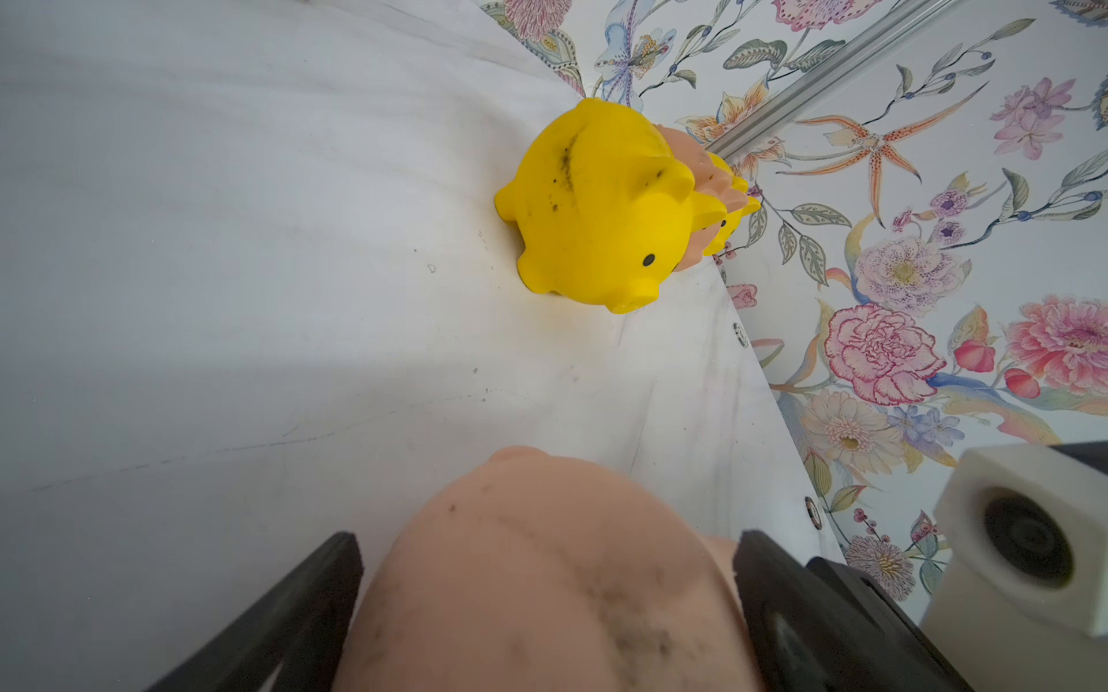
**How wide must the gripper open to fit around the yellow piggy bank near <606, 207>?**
Around 10.5 centimeters across.

